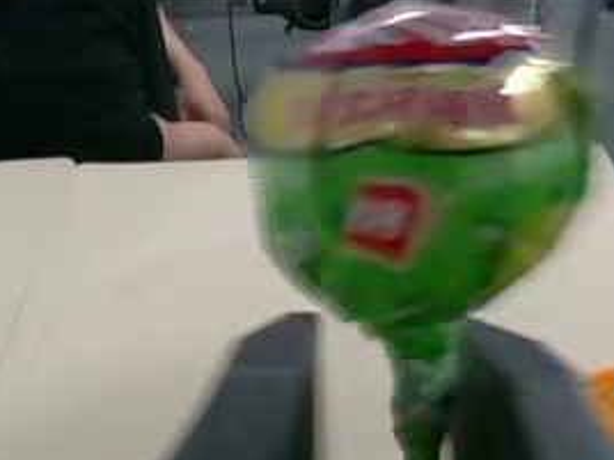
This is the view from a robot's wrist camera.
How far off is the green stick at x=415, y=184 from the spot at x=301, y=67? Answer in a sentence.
The spot at x=301, y=67 and the green stick at x=415, y=184 are 2.1 centimeters apart.
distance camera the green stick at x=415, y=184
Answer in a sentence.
The green stick at x=415, y=184 sits 8.7 centimeters from the camera.
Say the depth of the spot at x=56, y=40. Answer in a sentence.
In camera coordinates, the spot at x=56, y=40 has a depth of 87.3 centimeters.
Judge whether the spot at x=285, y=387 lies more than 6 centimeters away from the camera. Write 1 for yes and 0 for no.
1
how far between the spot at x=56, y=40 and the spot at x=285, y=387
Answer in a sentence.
The spot at x=285, y=387 lies at a distance from the spot at x=56, y=40 of about 84.9 centimeters.
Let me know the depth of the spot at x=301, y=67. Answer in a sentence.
The picture puts the spot at x=301, y=67 at a depth of 10.0 centimeters.
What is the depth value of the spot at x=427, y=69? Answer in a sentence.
From where the picture was taken, the spot at x=427, y=69 is about 9.4 centimeters away.
